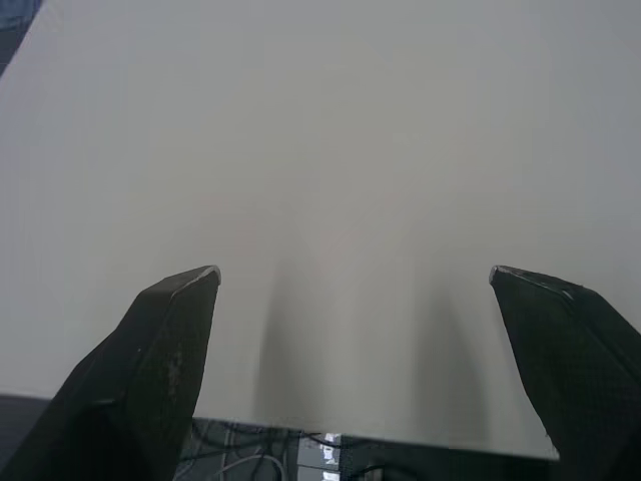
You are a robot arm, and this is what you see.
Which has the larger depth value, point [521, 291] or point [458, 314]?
point [458, 314]
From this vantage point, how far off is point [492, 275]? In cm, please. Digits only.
10.1
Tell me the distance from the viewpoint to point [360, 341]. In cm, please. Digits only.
12.2
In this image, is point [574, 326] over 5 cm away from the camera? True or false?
True
